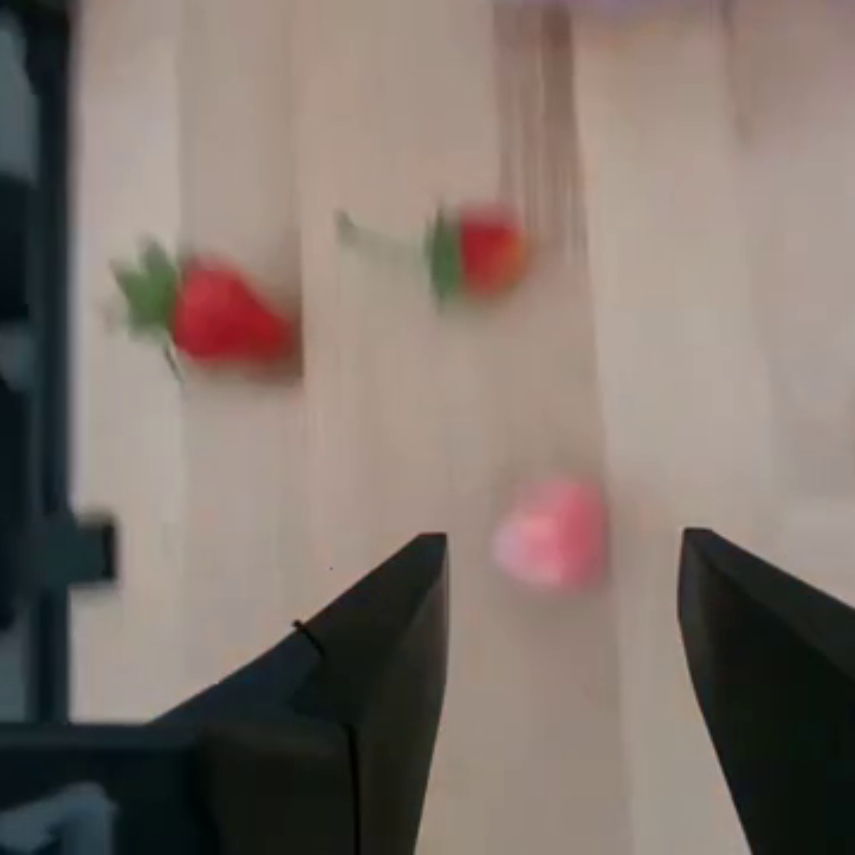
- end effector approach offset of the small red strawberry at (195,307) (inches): 5
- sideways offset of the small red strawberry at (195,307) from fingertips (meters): 0.10 to the left
